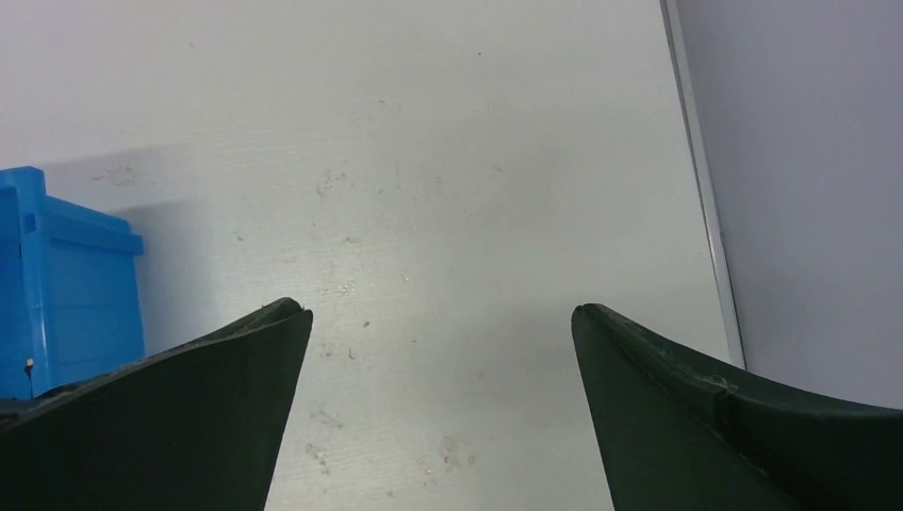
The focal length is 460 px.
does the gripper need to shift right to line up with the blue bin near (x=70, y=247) no
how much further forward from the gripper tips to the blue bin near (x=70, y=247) 0.122m
